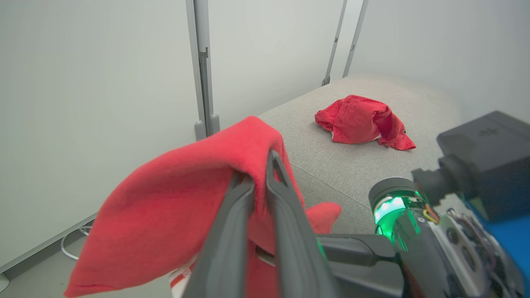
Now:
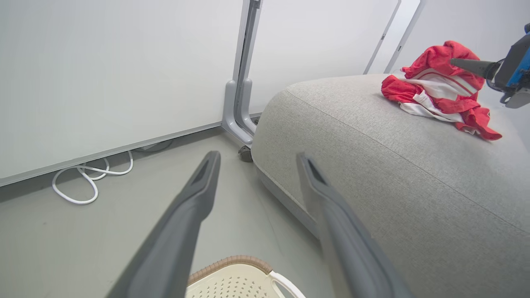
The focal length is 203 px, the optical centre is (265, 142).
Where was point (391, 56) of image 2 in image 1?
[347, 57]
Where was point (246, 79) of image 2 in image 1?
[213, 115]
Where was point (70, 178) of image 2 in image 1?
[75, 239]
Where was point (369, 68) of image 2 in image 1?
[329, 71]
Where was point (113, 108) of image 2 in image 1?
[98, 175]
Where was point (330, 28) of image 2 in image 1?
[281, 50]
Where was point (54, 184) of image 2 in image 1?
[62, 248]
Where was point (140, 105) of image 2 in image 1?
[120, 166]
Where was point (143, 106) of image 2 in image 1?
[123, 166]
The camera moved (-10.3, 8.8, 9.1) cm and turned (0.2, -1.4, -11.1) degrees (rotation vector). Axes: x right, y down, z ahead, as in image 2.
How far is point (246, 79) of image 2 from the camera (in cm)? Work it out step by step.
Same point in image 1: (213, 115)
Lens distortion: small
Corrected for the turn = (213, 115) rotated by (-0.2, 1.4, 11.1) degrees = (224, 107)
Disparity in y = 107 − 79 = 28 px
Pixels from centre = 107 − 142 = -35 px
Depth = (focal length × move down − pixels from centre × move ahead) / disparity = (203 × 8.8 − (-35) × 9.1) / 28 = (1786.4 − (-318.5)) / 28 = 2104.9 / 28 = 75.2 cm
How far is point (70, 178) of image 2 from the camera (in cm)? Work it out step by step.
Same point in image 1: (75, 239)
Lens distortion: too large to triangulate
Depth ≈ 53.2 cm
